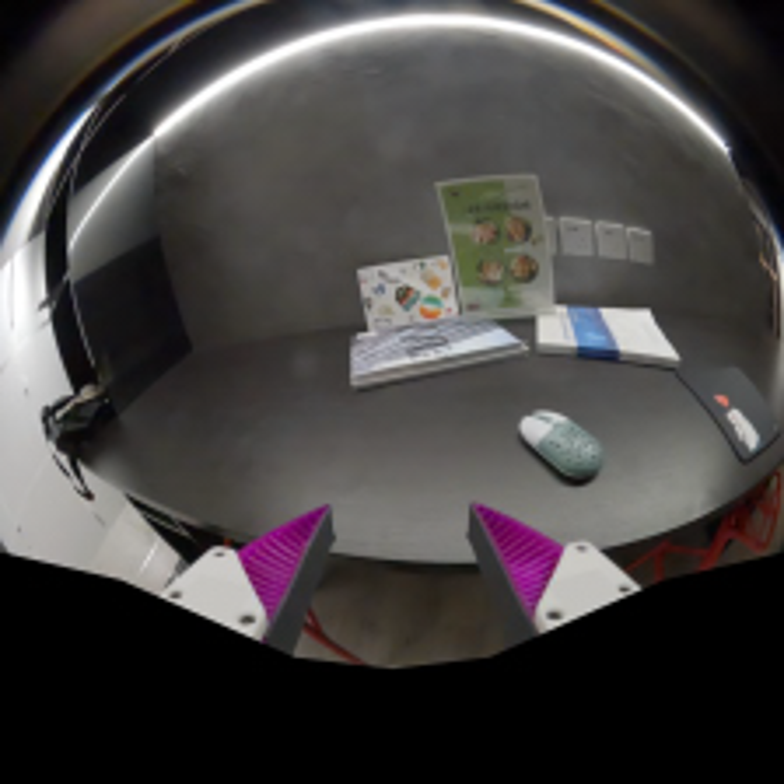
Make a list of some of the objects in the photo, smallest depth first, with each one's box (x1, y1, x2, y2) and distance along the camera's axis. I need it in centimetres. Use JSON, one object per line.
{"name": "computer mouse", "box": [518, 410, 602, 483], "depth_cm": 27.4}
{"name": "white paper stack", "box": [536, 304, 679, 368], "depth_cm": 46.3}
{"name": "white wall socket", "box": [595, 220, 630, 259], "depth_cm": 53.0}
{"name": "white wall socket", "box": [560, 217, 595, 256], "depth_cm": 55.4}
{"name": "green brochure", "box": [438, 175, 553, 318], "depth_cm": 57.4}
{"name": "white patterned card", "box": [357, 256, 458, 332], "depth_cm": 66.4}

